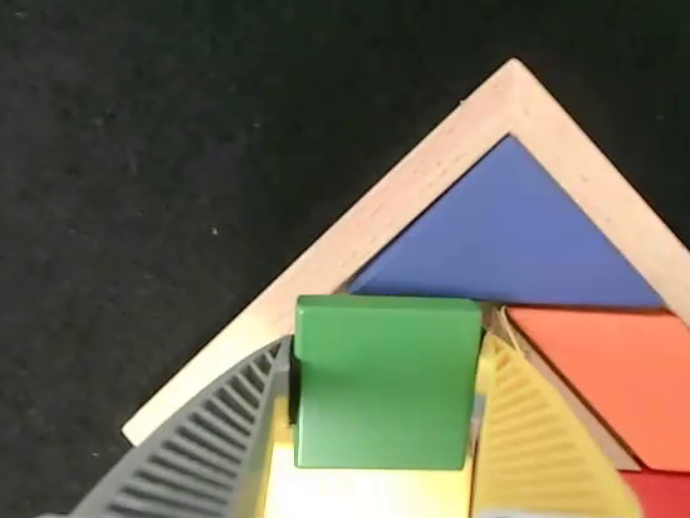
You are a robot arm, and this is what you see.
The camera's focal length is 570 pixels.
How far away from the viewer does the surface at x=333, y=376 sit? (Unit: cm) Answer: In this image, the depth of the surface at x=333, y=376 is roughly 11.7 cm.
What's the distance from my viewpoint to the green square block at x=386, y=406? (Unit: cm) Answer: From where the picture was taken, the green square block at x=386, y=406 is about 11.9 cm away.
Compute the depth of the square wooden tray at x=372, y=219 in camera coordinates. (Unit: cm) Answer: The picture puts the square wooden tray at x=372, y=219 at a depth of 12.6 cm.
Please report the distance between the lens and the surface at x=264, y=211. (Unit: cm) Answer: From the lens, the surface at x=264, y=211 is about 12.9 cm away.
